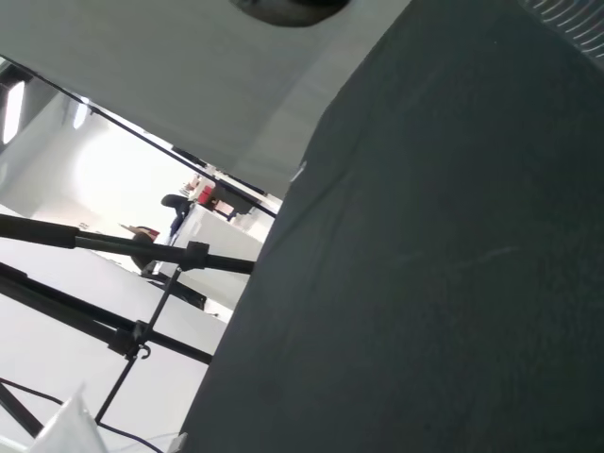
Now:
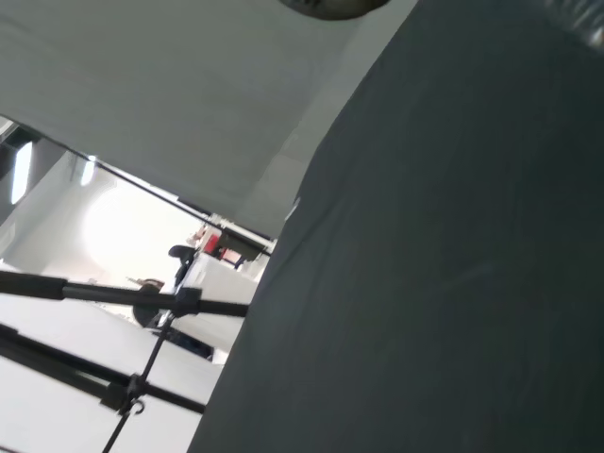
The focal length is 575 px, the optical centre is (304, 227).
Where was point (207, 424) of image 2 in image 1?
[215, 371]
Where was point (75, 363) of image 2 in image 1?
[80, 307]
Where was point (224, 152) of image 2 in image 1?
[224, 105]
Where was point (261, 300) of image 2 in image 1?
[267, 261]
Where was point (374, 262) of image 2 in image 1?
[387, 235]
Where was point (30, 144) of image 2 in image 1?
[22, 84]
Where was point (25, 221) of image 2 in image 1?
[17, 162]
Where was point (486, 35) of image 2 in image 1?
[505, 23]
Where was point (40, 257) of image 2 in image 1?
[31, 199]
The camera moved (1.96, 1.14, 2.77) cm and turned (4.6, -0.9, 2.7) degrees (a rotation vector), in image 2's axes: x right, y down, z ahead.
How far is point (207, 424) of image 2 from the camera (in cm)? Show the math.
In image 1: (215, 371)
Lens distortion: small
Corrected for the turn = (215, 371) rotated by (-4.6, 0.9, -2.7) degrees = (230, 425)
Parallax in x = 230 - 207 = 23 px
Pixels from centre = 230 - 304 = -74 px
Depth = (focal length * move right - pixels from centre * move ahead) / parallax = (575 * 1.96 - (-74) * 2.77) / 23 = (1127 - (-204.98)) / 23 = 1331.98 / 23 = 57.9 cm
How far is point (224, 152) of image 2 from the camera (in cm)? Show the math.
In image 1: (224, 105)
Lens distortion: small
Corrected for the turn = (224, 105) rotated by (-4.6, 0.9, -2.7) degrees = (230, 156)
Parallax in x = 230 - 224 = 6 px, too small to triangulate
Estimated depth ~ 219.6 cm
